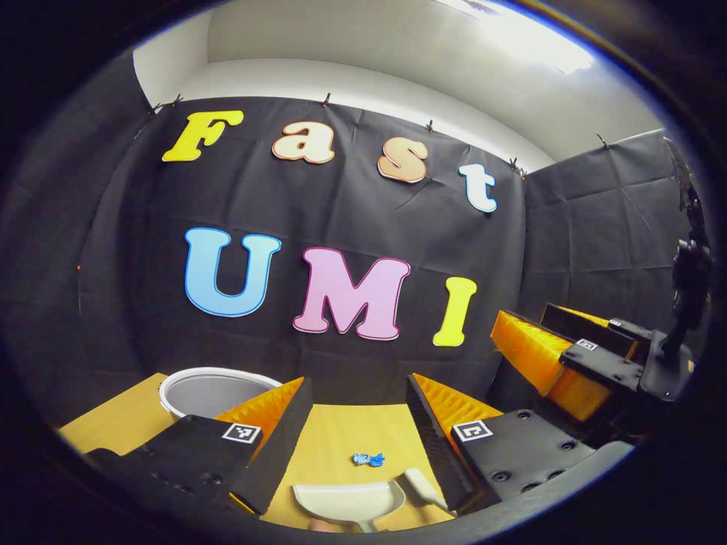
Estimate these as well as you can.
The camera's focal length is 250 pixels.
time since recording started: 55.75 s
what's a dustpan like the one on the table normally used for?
collecting swept-up dirt
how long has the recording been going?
it's been going for 55.75 seconds.
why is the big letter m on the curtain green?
the m is actually pink, not green.
is the white garbage bin at pixel (207,391) nearer to camera compared to the wooden desktop at pixel (340,443)
(yes/no)
yes
What's the depth of the spot at (391,427) in this frame?
about 62.1 cm
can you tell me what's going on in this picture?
a fisheye view shows black and orange grippers over a wooden table with a dustpan, a small blue item and a round bin, with colorful letters on a black curtain behind.
